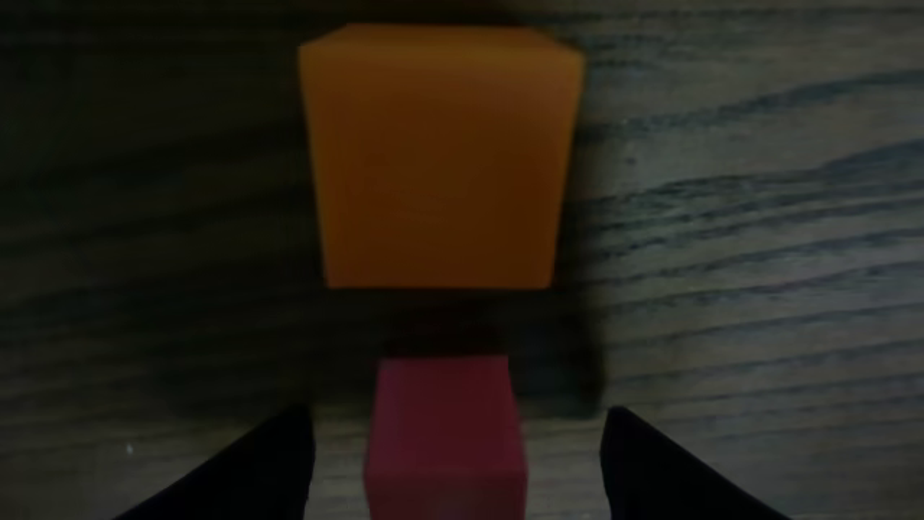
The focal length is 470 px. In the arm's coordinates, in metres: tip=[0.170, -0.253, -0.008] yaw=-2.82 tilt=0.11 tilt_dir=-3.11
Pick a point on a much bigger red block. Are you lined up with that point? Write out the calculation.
Much bigger red block: pixel (443, 461)
Going straight down, the gripper lands at: (451, 412)
Offset right in the image ≈ -0.002 m
Offset up in the image ≈ 0.016 m, ignoring height (the point only appears below the landing spot because of the viewpoint)
Image right, in the arm's axes = (cos(yaw), sin(yaw)) = (cos(-2.82), sin(-2.82)) = (-0.949, -0.316)
Image up, in the arm's axes = (-sin(yaw), cos(yaw)) = (0.316, -0.949)
Move = offset right · image right + offset up · image up = -0.002 · (-0.949, -0.316) + 0.016 · (0.316, -0.949) = (0.007, -0.015) m
Target = tip + move = (0.170, -0.253) + (0.007, -0.015) = (0.177, -0.268) m
Distance to move = √(0.007² + (-0.015)²) = 0.017 m
Lined up (within 0.02 m)? 0.017 < 0.02, so yes
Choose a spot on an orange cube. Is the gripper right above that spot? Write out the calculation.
Orange cube: pixel (441, 101)
Going straight down, the gripper lands at: (451, 412)
Offset right in the image ≈ -0.001 m
Offset up in the image ≈ 0.070 m
Image right, in the arm's axes = (cos(yaw), sin(yaw)) = (cos(-2.82), sin(-2.82)) = (-0.949, -0.316)
Image up, in the arm's axes = (-sin(yaw), cos(yaw)) = (0.316, -0.949)
Move = offset right · image right + offset up · image up = -0.001 · (-0.949, -0.316) + 0.070 · (0.316, -0.949) = (0.023, -0.066) m
Target = tip + move = (0.170, -0.253) + (0.023, -0.066) = (0.193, -0.319) m
Distance to move = √(0.023² + (-0.066)²) = 0.070 m
Lined up (within 0.02 m)? 0.070 ≥ 0.02, so no
